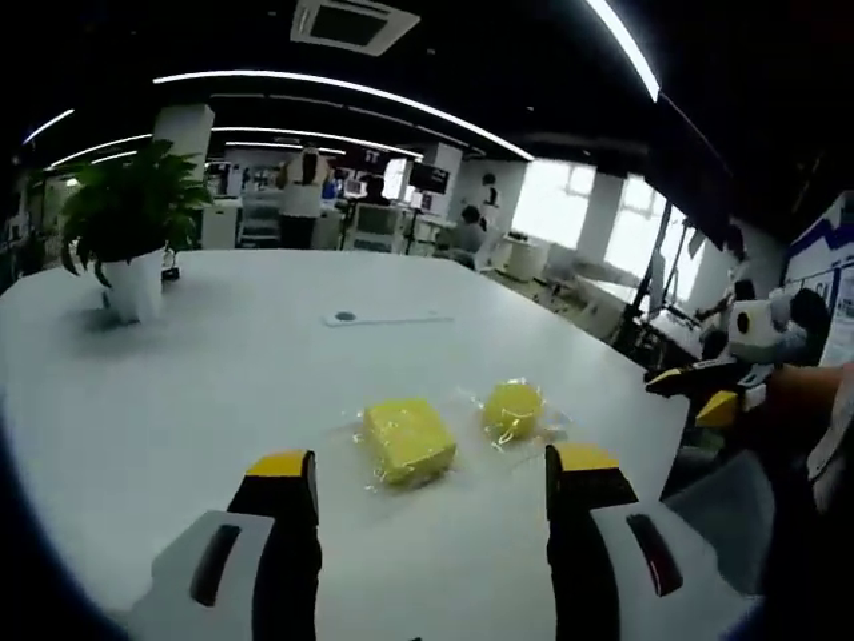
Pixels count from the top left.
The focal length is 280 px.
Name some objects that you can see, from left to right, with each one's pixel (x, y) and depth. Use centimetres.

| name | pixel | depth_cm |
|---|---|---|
| computer monitor | [352, 187] | 317.8 |
| computer monitor | [370, 160] | 309.9 |
| office chair | [375, 227] | 263.5 |
| yellow square block | [410, 441] | 25.6 |
| computer monitor | [423, 176] | 349.8 |
| white desk | [434, 221] | 380.8 |
| office chair | [494, 238] | 328.8 |
| yellow round object | [511, 410] | 33.6 |
| white desk | [619, 295] | 199.0 |

